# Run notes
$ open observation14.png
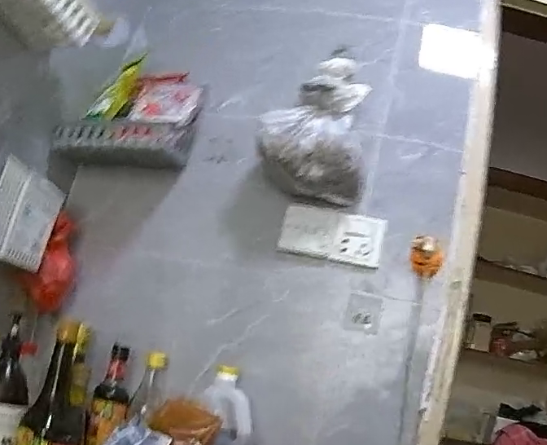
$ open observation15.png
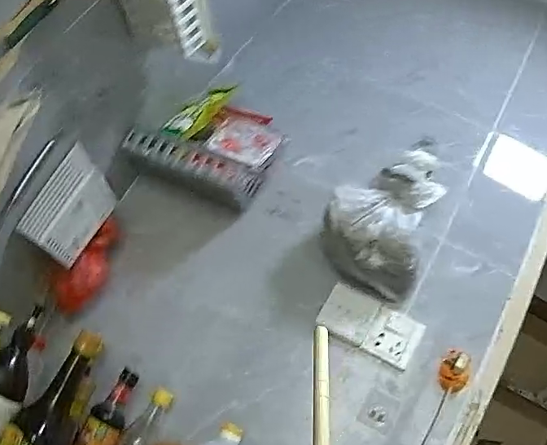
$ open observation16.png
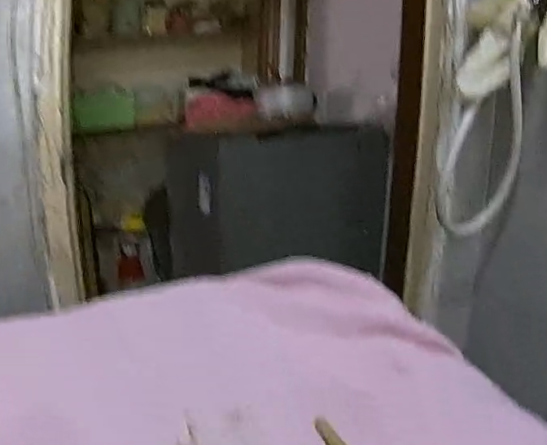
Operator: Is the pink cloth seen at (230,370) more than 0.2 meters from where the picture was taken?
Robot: yes
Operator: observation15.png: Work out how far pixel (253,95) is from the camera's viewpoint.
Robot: about 1.067 meters
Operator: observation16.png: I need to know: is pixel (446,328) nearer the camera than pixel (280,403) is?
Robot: no
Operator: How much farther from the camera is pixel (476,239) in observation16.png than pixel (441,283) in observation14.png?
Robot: 0.226 meters
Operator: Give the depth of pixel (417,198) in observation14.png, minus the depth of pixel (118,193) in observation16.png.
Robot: -1.201 meters
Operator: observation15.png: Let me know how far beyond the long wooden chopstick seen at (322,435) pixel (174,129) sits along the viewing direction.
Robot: about 0.773 meters
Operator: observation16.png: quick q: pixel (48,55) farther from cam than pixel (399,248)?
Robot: no
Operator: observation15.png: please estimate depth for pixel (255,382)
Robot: about 0.785 meters
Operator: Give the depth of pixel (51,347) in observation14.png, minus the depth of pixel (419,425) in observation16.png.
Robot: 0.565 meters
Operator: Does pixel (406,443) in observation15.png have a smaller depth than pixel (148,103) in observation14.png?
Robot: yes
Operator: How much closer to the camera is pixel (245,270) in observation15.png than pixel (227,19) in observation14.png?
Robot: 0.183 meters
